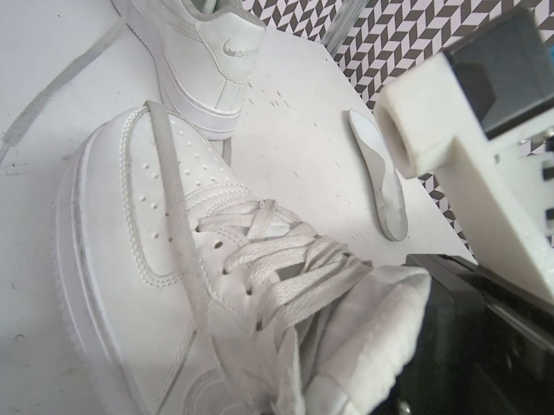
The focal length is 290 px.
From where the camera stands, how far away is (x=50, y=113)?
0.242 meters

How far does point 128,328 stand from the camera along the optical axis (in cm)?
11.7

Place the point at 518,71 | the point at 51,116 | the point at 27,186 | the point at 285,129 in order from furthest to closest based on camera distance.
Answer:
the point at 285,129 → the point at 51,116 → the point at 27,186 → the point at 518,71

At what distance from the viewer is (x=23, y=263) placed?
173mm

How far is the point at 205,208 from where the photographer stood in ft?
0.469

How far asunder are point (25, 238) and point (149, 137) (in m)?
0.109

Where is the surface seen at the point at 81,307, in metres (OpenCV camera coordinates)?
(-0.085, 0.041, 0.121)

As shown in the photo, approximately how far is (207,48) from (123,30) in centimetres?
15.8

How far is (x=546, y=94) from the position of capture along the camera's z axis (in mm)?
92

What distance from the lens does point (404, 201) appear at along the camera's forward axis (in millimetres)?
494

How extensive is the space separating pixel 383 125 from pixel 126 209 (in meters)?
0.119

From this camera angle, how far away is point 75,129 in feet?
0.805

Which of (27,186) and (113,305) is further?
(27,186)

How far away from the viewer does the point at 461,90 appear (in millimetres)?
96

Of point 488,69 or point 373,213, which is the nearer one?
point 488,69

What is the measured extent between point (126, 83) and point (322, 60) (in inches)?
19.21

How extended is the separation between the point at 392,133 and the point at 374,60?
74.2cm

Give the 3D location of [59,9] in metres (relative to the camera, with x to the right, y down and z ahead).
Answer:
(-0.228, -0.192, 0.315)

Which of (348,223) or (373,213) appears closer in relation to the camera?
(348,223)

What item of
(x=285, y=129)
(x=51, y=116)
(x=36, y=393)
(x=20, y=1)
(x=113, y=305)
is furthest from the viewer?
(x=285, y=129)

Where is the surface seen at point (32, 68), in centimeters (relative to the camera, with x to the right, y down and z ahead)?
(-21.3, -11.2, 25.7)

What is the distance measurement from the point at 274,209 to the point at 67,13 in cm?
34.5

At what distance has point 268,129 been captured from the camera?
40.7 centimetres
